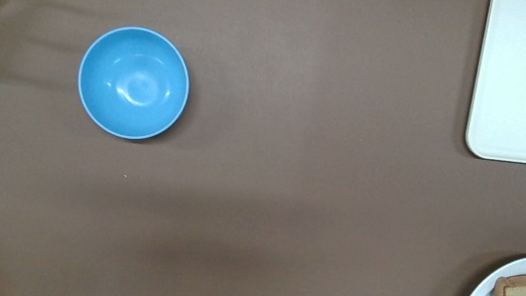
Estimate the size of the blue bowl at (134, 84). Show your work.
Actual size ≈ 13.6 cm
Edge pixels: (134, 27), (134, 139)
Size in pixels = 139 - 27 = 112 px
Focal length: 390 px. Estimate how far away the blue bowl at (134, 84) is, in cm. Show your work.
Depth = focal length · actual size / size in pixels = 390 · 13.6 / 112 = 47.4 cm
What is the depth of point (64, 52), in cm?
51.6
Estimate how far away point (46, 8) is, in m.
0.51
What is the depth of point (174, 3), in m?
0.51
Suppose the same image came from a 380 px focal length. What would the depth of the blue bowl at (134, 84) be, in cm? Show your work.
Depth = focal length · actual size / size in pixels = 380 · 13.6 / 112 = 46.1 cm
